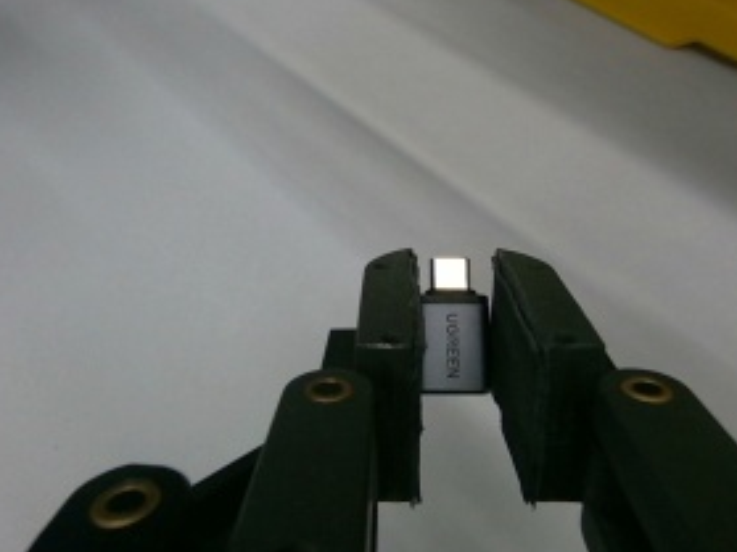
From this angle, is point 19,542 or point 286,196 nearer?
point 19,542

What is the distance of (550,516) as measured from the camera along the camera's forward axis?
0.427 feet

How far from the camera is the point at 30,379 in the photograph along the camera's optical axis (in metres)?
0.168

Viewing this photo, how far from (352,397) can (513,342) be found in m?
0.027

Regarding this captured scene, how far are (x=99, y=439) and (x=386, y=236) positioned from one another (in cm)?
9.6

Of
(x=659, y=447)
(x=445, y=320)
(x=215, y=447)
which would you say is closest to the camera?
(x=659, y=447)

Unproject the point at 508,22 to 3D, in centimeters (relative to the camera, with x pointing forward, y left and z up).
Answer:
(21.6, -5.4, 9.8)

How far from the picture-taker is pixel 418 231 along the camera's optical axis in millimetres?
174

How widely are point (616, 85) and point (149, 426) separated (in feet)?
0.598

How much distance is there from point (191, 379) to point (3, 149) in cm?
12.7

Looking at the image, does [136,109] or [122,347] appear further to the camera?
[136,109]

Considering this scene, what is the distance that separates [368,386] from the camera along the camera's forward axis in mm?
71

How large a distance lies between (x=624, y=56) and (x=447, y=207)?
9.2 cm

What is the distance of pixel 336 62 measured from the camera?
0.217 meters

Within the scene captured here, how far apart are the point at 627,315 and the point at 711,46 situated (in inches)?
4.20

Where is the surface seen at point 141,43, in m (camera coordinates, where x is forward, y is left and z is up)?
(0.239, 0.093, 0.095)

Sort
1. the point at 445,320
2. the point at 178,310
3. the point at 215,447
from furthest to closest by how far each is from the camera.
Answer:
1. the point at 178,310
2. the point at 215,447
3. the point at 445,320

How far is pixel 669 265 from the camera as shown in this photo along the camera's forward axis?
0.514 feet

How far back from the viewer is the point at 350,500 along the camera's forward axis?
2.12 inches

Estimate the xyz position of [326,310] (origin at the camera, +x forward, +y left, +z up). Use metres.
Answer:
(0.165, 0.012, -0.010)

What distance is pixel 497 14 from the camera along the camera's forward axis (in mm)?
219

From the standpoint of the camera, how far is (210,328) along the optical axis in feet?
0.549

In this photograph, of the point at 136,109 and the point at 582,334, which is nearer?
the point at 582,334
